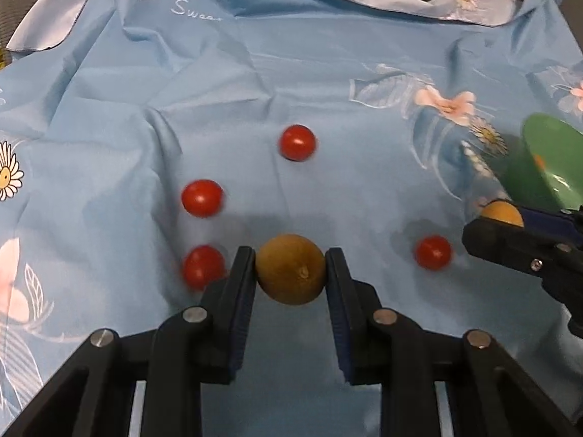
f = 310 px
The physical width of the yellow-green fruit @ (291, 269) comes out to 2.5 cm.
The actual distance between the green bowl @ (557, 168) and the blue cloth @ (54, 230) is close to 53.2 cm.
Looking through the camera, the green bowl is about 29.2 cm away.
